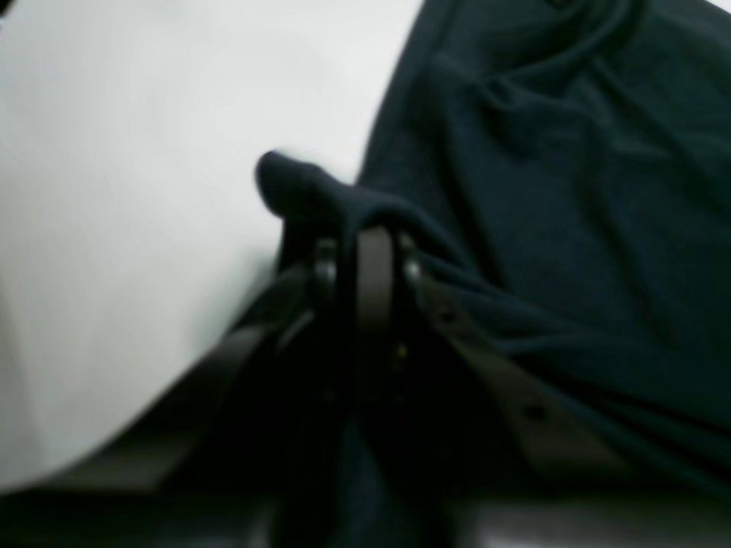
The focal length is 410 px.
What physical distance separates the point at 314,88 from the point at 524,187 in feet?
0.381

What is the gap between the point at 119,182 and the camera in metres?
0.192

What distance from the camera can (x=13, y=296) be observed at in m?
0.176

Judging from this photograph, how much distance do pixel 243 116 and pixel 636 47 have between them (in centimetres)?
22.4

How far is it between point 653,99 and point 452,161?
130mm

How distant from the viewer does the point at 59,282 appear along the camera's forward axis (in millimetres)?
179

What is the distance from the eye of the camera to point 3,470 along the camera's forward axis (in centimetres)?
15.9

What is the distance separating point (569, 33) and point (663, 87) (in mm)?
61

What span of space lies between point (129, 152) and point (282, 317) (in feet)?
0.533

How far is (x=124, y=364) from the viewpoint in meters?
0.172

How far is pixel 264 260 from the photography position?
0.187 metres

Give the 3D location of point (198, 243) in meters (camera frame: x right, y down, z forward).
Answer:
(-0.076, -0.014, 0.187)

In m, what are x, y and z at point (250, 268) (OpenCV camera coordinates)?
(-0.052, -0.003, 0.186)

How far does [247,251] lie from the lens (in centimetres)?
18.8

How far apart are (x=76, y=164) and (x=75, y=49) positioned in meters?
0.067

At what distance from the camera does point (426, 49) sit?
222 mm

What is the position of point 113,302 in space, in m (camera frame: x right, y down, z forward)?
(-0.111, 0.013, 0.178)

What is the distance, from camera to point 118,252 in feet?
0.603
